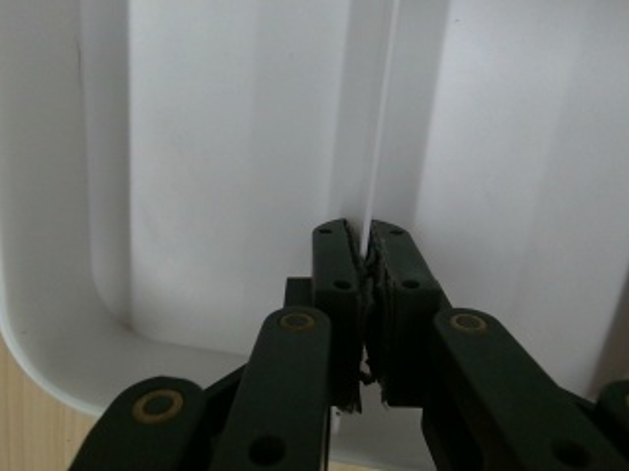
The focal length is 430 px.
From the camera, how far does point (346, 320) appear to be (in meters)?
0.082

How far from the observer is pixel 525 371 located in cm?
6.1

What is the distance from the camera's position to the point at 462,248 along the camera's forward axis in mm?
176

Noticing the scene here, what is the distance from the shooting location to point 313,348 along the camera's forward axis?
67mm

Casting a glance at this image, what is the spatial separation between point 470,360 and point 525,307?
5.28 inches

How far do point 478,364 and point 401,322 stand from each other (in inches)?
0.77

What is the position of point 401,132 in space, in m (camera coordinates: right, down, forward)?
(0.034, -0.041, 0.167)

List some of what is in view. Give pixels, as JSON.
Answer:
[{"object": "thin white partition", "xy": [382, 118]}, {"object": "box", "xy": [32, 295]}]

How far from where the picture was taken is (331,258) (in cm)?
9.5

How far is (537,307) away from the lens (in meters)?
0.179

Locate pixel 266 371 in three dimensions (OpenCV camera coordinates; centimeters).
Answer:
(-0.7, 2.0, 6.1)

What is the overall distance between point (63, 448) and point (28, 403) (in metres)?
0.038

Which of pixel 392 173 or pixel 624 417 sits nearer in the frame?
pixel 624 417

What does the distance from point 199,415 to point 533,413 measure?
0.043 m

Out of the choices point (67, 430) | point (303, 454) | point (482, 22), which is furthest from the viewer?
point (67, 430)

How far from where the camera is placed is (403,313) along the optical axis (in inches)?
3.14

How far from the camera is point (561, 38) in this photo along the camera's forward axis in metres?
0.153

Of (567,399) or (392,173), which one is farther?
(392,173)
